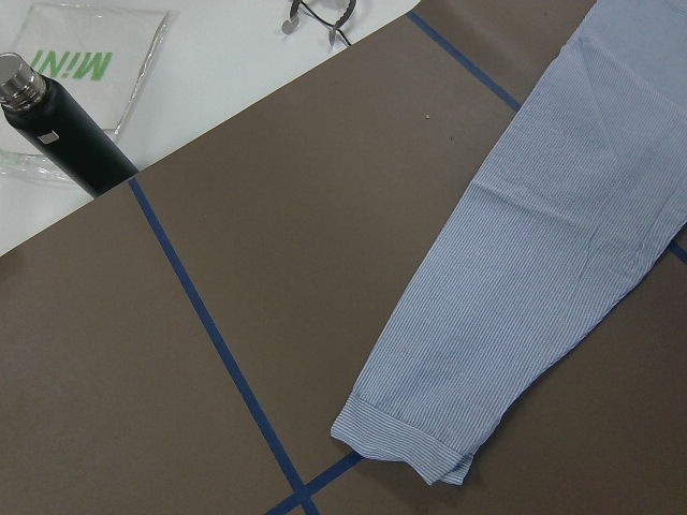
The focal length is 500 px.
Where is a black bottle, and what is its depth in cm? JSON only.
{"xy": [39, 107], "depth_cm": 52.7}
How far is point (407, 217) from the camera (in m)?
0.51
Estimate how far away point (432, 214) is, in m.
0.51
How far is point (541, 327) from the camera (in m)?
0.45
